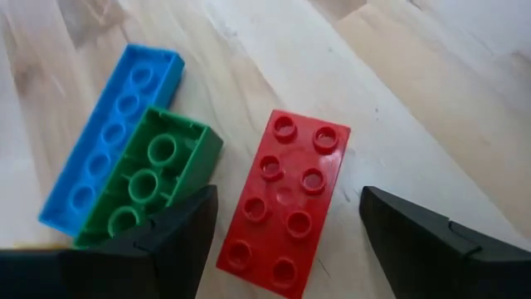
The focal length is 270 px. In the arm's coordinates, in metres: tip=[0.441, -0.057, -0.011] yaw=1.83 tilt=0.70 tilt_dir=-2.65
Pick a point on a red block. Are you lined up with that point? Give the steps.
Red block: at (286, 203)
Where the gripper would land if lowered vertically: (291, 196)
Gap right in the image ≈ 0.000 m
Gap up in the image ≈ -0.005 m
Image right, in the arm's axes = (cos(yaw), sin(yaw)) = (cos(1.83), sin(1.83)) = (-0.256, 0.967)
Image up, in the arm's axes = (-sin(yaw), cos(yaw)) = (-0.967, -0.256)
Move = gap right × image right + gap up × image up = 0.000 × (-0.256, 0.967) + (-0.005) × (-0.967, -0.256) = (0.005, 0.001) m
Target = tip + move = (0.441, -0.057) + (0.005, 0.001) = (0.446, -0.056) m
Distance to move = √(0.005² + 0.001²) = 0.005 m
Lined up (within 0.02 m)? 0.005 < 0.02, so yes
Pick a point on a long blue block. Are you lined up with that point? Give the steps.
Long blue block: at (112, 137)
Where the gripper would land if lowered vertically: (291, 196)
Gap right in the image ≈ -0.076 m
Gap up in the image ≈ 0.025 m
Image right, in the arm's axes = (cos(yaw), sin(yaw)) = (cos(1.83), sin(1.83)) = (-0.256, 0.967)
Image up, in the arm's axes = (-sin(yaw), cos(yaw)) = (-0.967, -0.256)
Move = gap right × image right + gap up × image up = -0.076 × (-0.256, 0.967) + 0.025 × (-0.967, -0.256) = (-0.005, -0.080) m
Target = tip + move = (0.441, -0.057) + (-0.005, -0.080) = (0.436, -0.137) m
Distance to move = √((-0.005)² + (-0.080)²) = 0.080 m
Lined up (within 0.02 m)? 0.080 ≥ 0.02, so no
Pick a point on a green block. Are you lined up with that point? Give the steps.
Green block: at (150, 178)
Where the gripper would land if lowered vertically: (291, 196)
Gap right in the image ≈ -0.050 m
Gap up in the image ≈ 0.005 m
Image right, in the arm's axes = (cos(yaw), sin(yaw)) = (cos(1.83), sin(1.83)) = (-0.256, 0.967)
Image up, in the arm's axes = (-sin(yaw), cos(yaw)) = (-0.967, -0.256)
Move = gap right × image right + gap up × image up = -0.050 × (-0.256, 0.967) + 0.005 × (-0.967, -0.256) = (0.008, -0.050) m
Target = tip + move = (0.441, -0.057) + (0.008, -0.050) = (0.449, -0.107) m
Distance to move = √(0.008² + (-0.050)²) = 0.051 m
Lined up (within 0.02 m)? 0.051 ≥ 0.02, so no
